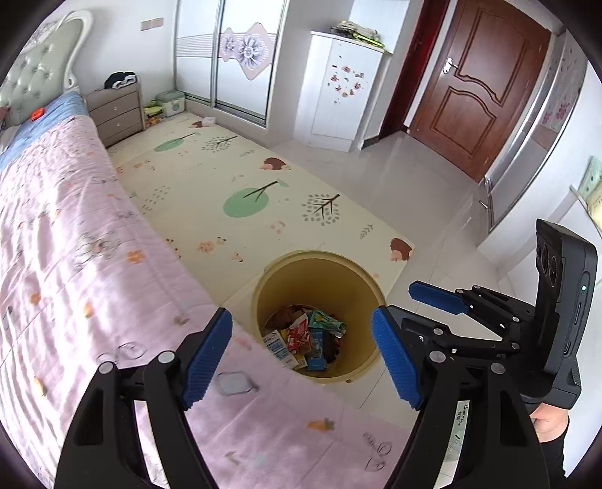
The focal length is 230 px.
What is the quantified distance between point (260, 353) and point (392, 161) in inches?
65.62

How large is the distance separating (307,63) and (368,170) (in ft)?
2.482

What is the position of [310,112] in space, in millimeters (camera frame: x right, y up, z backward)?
(48, 824, -1198)

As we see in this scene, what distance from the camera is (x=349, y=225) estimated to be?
3.223 ft

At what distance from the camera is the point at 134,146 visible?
1.103m

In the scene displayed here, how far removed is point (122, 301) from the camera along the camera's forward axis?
0.413ft

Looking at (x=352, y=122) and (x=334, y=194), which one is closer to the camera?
(x=334, y=194)

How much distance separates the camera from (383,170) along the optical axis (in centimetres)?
137.9

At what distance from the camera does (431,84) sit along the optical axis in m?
1.502

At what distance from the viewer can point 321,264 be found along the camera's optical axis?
529 millimetres

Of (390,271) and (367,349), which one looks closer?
(367,349)

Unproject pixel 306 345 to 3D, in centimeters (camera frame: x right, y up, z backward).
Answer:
(1.1, -25.3, -59.1)

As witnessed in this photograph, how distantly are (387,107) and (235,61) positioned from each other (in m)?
1.102

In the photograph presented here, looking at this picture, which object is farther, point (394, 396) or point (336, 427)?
point (394, 396)

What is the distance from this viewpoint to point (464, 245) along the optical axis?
1116mm

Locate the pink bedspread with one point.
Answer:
(75,245)

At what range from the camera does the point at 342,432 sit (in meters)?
0.118

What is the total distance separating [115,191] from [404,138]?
231.6cm
